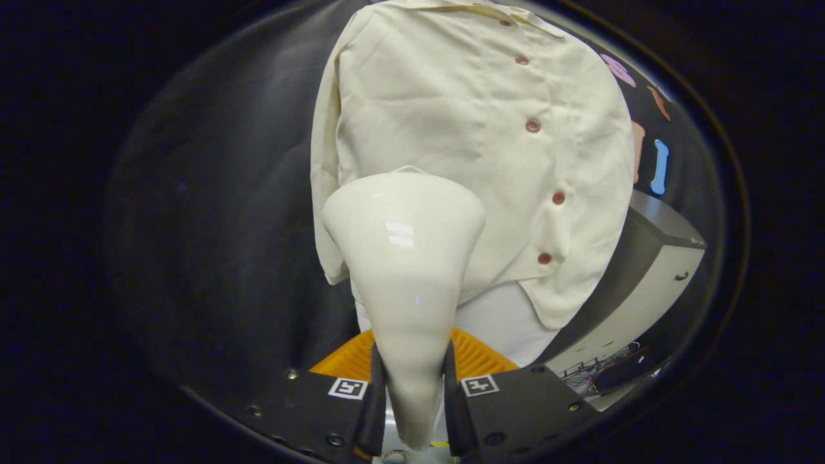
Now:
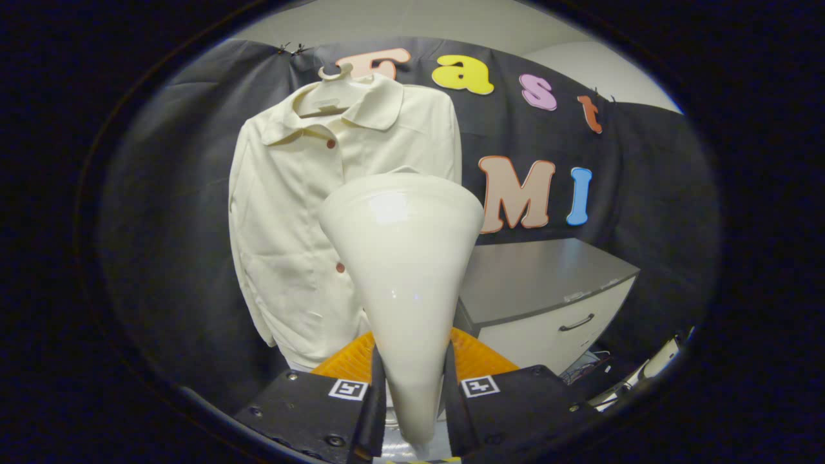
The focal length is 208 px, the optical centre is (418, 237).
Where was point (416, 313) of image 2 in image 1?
moved
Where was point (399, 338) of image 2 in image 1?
moved
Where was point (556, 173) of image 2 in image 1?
[646, 137]
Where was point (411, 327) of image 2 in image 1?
moved
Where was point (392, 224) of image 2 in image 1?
moved
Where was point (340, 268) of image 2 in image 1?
[529, 124]
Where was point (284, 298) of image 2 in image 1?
[398, 166]
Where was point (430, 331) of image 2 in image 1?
moved
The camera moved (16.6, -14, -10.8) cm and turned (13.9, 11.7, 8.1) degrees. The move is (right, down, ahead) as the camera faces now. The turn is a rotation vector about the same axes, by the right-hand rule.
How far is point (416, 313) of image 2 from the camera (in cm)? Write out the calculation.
Match in image 1: it moved, so can't triangulate
Depth ≈ 9.7 cm
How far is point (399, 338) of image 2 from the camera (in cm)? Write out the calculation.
Match in image 1: it moved, so can't triangulate
Depth ≈ 9.6 cm
